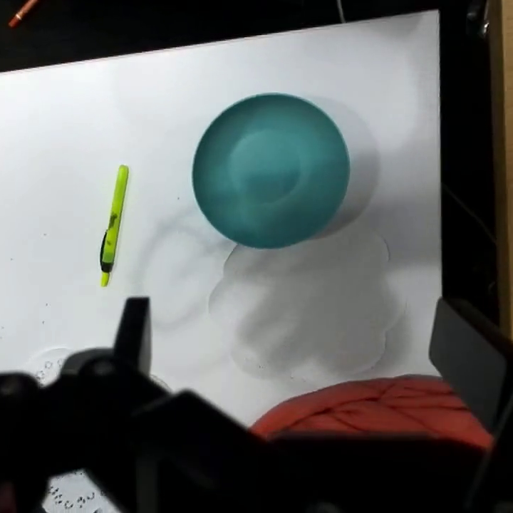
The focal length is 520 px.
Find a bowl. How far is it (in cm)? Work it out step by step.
Position in the image: (271, 157)
Edge pixels: (192, 171), (349, 171)
Apparent size = 349 - 192 = 157 px
Actual size ≈ 18.1 cm
Depth = focal length * actual size / apparent size = 520 * 18.1 / 157 = 59.9 cm
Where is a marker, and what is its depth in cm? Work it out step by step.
Position in the image: (110, 241)
Edge pixels: (102, 286), (122, 165)
Apparent size = sqrt((122 - 102)^2 + (286 - 165)^2) = 123 px
Actual size ≈ 15.8 cm
Depth = focal length * actual size / apparent size = 520 * 15.8 / 123 = 66.8 cm
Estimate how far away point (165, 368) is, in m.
0.71
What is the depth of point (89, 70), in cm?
60.4
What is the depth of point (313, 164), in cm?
63.5
